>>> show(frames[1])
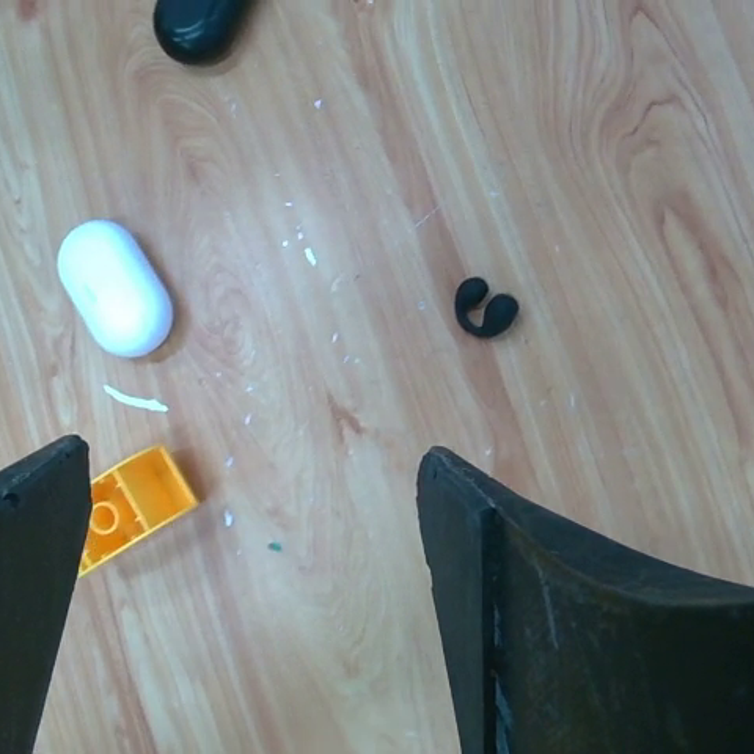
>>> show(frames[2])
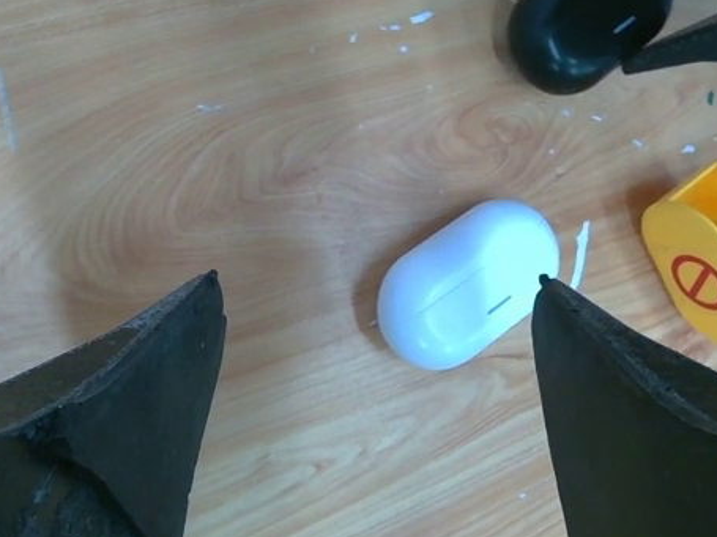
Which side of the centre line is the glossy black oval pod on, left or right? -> right
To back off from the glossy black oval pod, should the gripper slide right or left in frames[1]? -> right
